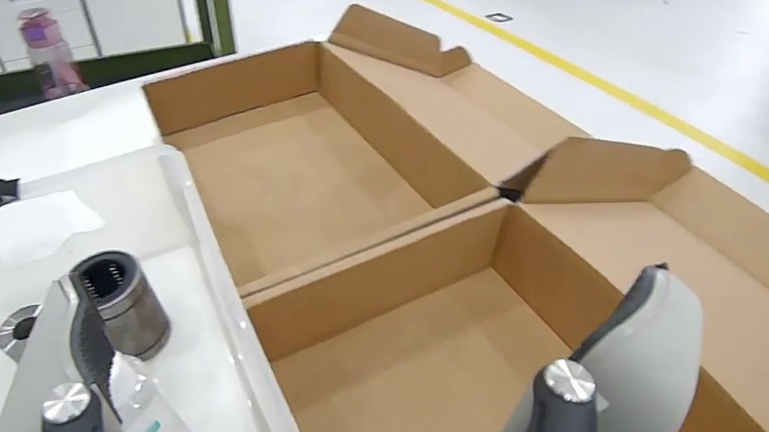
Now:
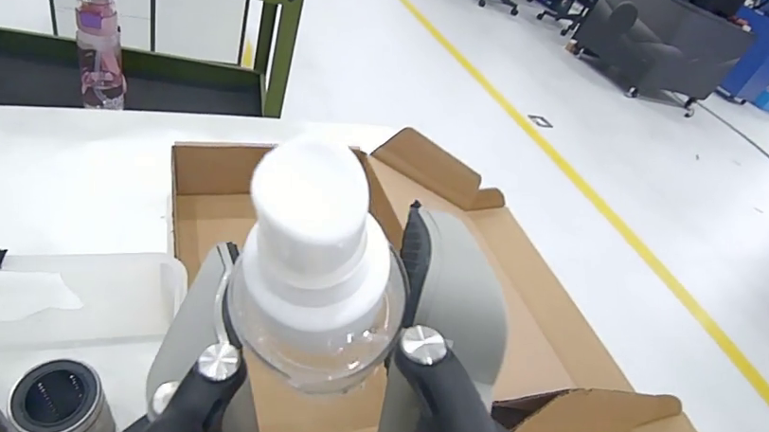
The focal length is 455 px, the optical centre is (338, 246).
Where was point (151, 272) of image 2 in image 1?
[152, 168]
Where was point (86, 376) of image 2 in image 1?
[124, 260]
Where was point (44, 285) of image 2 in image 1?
[63, 207]
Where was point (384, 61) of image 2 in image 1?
[329, 13]
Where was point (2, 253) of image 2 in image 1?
[15, 182]
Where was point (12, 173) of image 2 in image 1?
[9, 166]
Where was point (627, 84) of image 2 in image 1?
out of view
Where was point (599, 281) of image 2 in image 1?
hidden
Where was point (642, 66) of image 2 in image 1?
out of view
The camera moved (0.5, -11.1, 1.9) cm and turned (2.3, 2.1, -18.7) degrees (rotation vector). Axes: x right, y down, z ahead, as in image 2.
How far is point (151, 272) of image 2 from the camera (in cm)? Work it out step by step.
In image 1: (152, 168)
Lens distortion: small
With the camera's turn undone = (152, 168) rotated by (-2.3, -2.1, 18.7) degrees = (167, 127)
Parallax in y = 127 − 272 = -145 px
Pixels from centre = 127 − 246 = -119 px
Depth = (focal length × move down − pixels from centre × move ahead) / parallax = (455 × (-11.1) − (-119) × 1.9) / (-145) = (-5050.5 − (-226.1)) / (-145) = -4824.4 / (-145) = 33.3 cm
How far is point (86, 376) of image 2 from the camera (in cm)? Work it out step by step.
In image 1: (124, 260)
Lens distortion: small
With the camera's turn undone = (124, 260) rotated by (-2.3, -2.1, 18.7) degrees = (108, 205)
Parallax in y = 205 − 376 = -171 px
Pixels from centre = 205 − 246 = -41 px
Depth = (focal length × move down − pixels from centre × move ahead) / parallax = (455 × (-11.1) − (-41) × 1.9) / (-171) = (-5050.5 − (-77.9)) / (-171) = -4972.6 / (-171) = 29.1 cm
